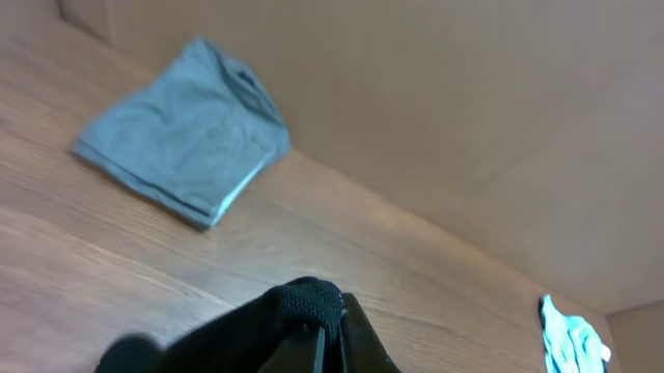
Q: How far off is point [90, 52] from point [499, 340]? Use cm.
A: 107 cm
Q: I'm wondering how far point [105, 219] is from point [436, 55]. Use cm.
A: 58 cm
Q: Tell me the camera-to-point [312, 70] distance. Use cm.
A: 61 cm
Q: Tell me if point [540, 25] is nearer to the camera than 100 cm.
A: yes
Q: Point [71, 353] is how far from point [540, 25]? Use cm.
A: 76 cm
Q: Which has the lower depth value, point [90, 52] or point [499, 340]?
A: point [90, 52]
